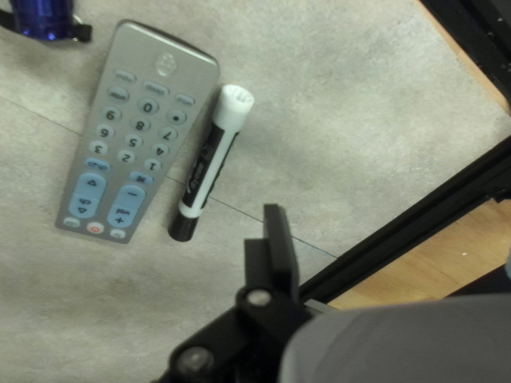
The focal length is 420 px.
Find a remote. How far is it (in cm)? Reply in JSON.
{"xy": [159, 74], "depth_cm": 18.9}
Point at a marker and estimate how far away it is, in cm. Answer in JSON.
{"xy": [236, 98], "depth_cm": 21.6}
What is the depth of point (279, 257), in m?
0.12
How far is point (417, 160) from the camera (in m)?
0.28
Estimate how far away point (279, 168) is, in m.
0.27
